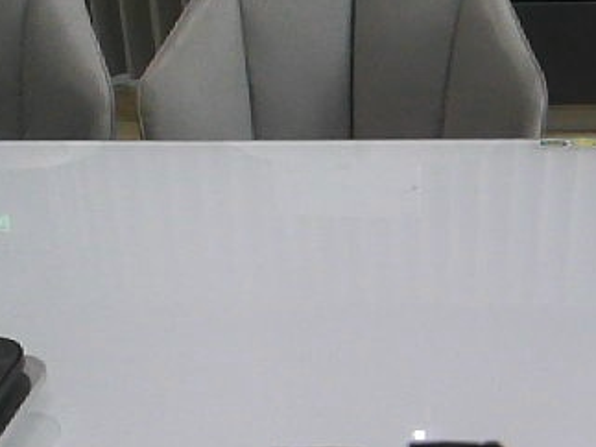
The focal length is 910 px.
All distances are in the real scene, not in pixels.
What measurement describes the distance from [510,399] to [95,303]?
26.7 cm

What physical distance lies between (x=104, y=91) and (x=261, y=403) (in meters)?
0.695

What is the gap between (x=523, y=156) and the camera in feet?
2.649

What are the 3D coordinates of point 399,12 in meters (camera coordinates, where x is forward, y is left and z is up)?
(1.117, -0.124, 0.257)

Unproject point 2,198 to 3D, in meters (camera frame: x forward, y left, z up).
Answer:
(0.760, 0.238, 0.019)

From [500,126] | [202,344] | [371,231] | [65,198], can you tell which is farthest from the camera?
[500,126]

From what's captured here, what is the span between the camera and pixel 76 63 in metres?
1.089

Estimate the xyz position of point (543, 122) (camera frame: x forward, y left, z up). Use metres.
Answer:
(1.006, -0.274, 0.113)

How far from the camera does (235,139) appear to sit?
44.74 inches

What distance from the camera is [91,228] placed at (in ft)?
2.276

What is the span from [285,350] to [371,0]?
2.365ft

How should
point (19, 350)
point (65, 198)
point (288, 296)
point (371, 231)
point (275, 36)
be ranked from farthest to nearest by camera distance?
1. point (275, 36)
2. point (65, 198)
3. point (371, 231)
4. point (288, 296)
5. point (19, 350)

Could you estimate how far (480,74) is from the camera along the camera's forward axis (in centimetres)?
104.7

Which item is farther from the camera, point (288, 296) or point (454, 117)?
point (454, 117)

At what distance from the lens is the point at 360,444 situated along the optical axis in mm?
425

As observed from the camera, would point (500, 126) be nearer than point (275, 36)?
Yes

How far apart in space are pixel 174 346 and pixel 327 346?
0.087m

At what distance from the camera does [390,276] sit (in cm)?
59.5

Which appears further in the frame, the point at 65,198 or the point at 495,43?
the point at 495,43

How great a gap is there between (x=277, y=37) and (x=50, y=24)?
10.52 inches

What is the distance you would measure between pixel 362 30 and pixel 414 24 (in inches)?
2.74

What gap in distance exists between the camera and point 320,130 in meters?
1.161

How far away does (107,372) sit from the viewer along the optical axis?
0.498m
